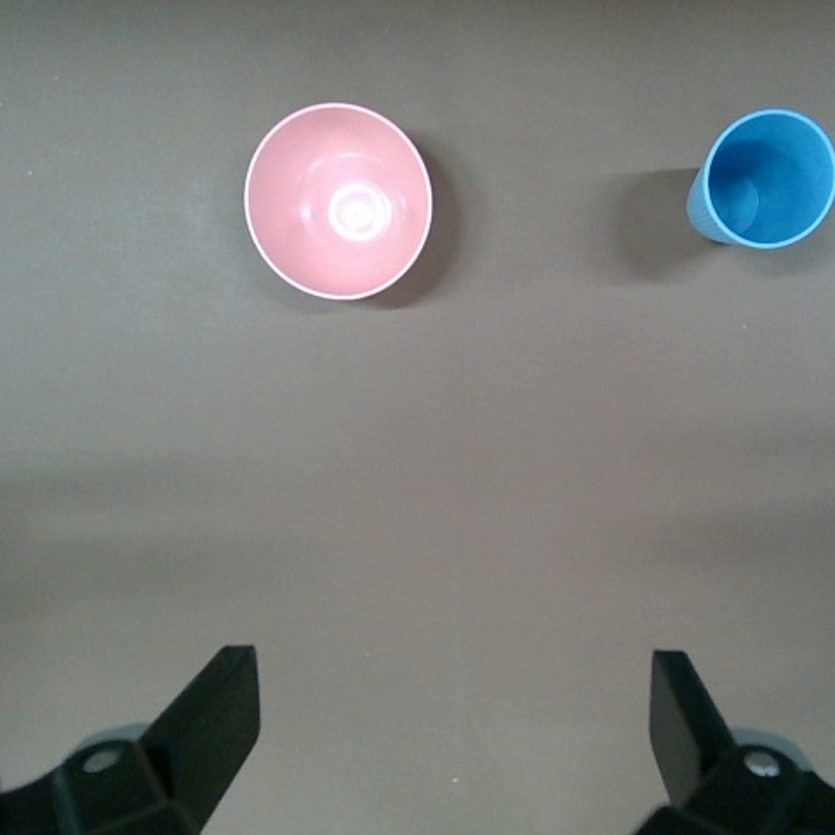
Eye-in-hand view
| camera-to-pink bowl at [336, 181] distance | 20.4 in |
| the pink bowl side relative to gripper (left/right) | Left |
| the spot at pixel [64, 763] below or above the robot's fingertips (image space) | Below |
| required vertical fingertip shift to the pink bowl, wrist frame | 7.9 in up |
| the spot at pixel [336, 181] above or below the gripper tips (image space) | Above |
